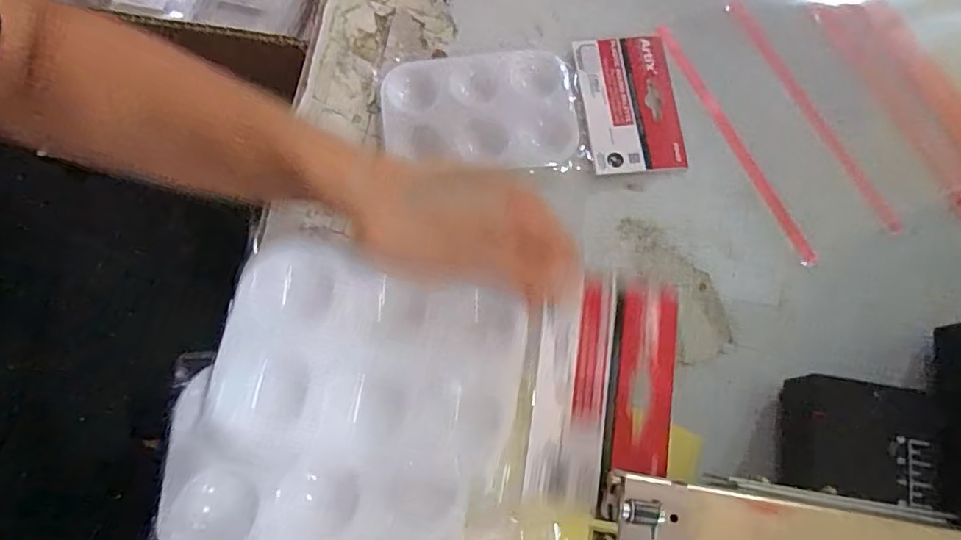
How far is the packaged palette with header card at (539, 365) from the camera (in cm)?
24.3
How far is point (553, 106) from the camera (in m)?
0.366
